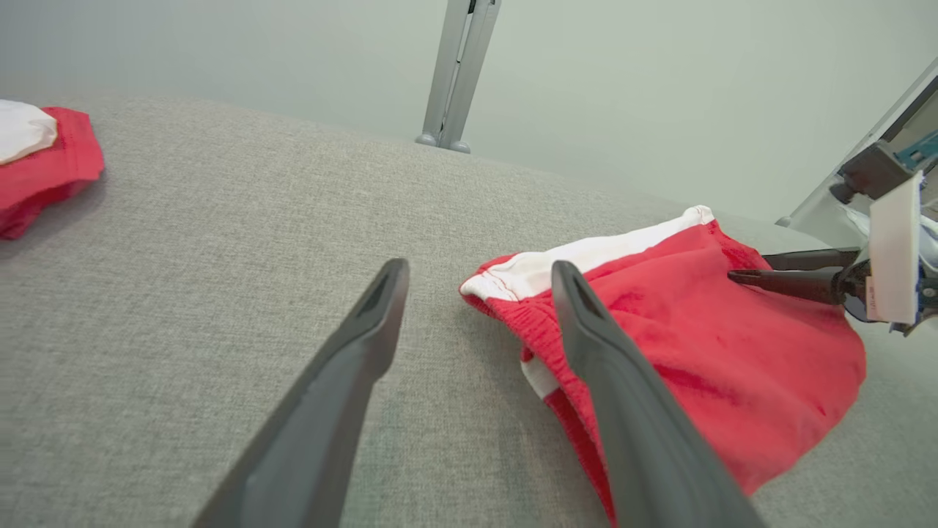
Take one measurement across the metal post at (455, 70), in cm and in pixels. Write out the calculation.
Real span ≈ 7.5 cm
Edge pixels: (435, 66), (479, 76)
Span in the image = √((479 − 435)² + (76 − 66)²) = 45 px
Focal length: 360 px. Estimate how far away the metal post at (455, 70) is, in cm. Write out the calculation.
Depth = focal length × real span / span in the image = 360 × 7.5 / 45 = 60.0 cm
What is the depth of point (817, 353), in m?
0.219
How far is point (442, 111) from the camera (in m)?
0.640
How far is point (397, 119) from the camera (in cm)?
63.8
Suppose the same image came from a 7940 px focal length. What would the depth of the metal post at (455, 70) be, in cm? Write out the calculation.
Depth = focal length × real span / span in the image = 7940 × 7.5 / 45 = 1323.3 cm
